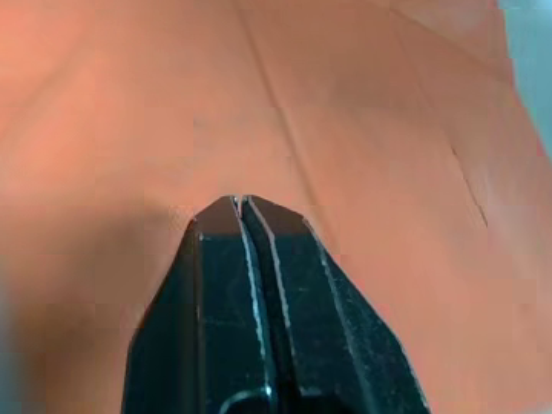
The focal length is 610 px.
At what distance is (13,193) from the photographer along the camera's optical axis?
0.10 m

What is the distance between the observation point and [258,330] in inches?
2.56

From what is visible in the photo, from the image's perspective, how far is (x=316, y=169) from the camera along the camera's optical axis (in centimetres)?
12.8

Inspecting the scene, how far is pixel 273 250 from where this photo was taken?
0.07m

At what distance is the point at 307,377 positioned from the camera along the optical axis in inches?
2.42

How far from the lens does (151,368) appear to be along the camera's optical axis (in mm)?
62

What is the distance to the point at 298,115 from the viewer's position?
130 millimetres

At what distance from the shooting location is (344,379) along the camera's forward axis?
0.06 meters

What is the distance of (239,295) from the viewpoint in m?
0.07

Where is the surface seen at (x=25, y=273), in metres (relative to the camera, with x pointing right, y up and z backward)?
(-0.041, -0.011, -0.094)
